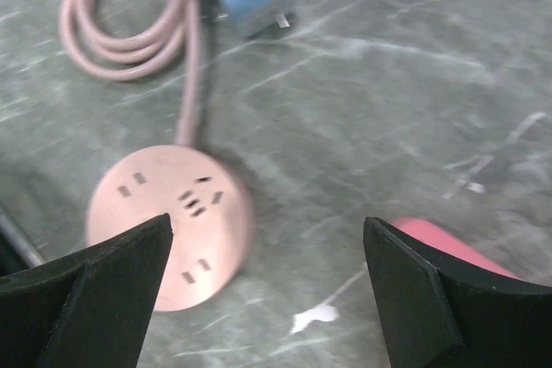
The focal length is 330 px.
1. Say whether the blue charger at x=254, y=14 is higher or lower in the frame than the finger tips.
higher
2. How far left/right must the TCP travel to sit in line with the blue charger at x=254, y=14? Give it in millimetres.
11 mm left
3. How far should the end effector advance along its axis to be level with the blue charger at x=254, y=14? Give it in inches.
approx. 5.3 in
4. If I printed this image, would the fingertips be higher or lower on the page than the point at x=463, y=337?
higher
